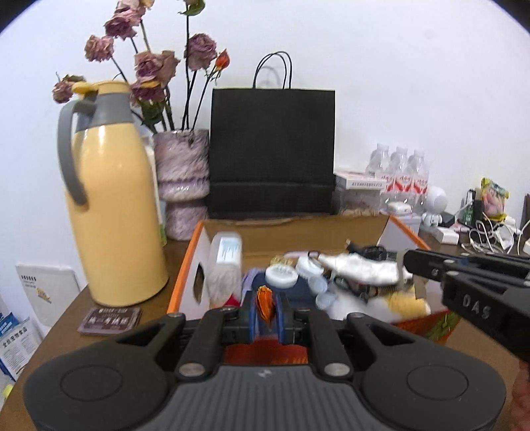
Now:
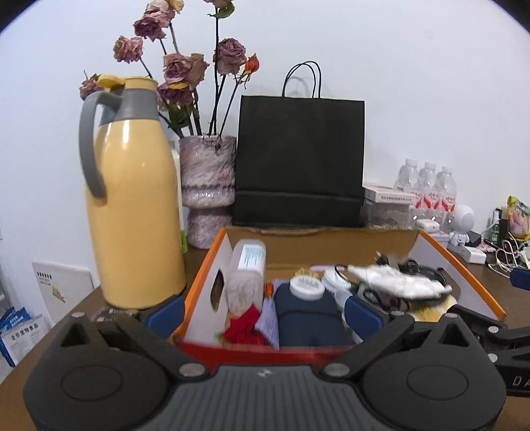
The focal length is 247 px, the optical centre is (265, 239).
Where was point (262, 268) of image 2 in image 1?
[239, 259]
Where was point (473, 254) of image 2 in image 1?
[446, 235]
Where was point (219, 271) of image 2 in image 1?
[199, 264]
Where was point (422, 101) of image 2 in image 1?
[394, 87]
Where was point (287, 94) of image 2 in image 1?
[258, 85]
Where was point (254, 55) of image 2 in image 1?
[225, 51]
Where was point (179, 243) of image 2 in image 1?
[159, 238]
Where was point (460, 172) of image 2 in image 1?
[432, 155]
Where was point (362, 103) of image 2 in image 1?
[332, 92]
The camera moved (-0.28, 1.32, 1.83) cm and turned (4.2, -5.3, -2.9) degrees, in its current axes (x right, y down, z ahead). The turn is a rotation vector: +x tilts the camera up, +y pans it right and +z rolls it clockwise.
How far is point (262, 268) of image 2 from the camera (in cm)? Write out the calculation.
Same point in image 1: (239, 259)
Lens distortion: small
With the camera's turn undone = (239, 259) rotated by (-4.2, 5.3, 2.9) degrees = (260, 276)
Disparity in y = 276 - 268 = 8 px, too small to triangulate
Estimated depth: about 28.1 cm
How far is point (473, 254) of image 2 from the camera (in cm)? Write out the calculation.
Same point in image 1: (446, 235)
Lens distortion: too large to triangulate
Estimated depth: about 44.9 cm
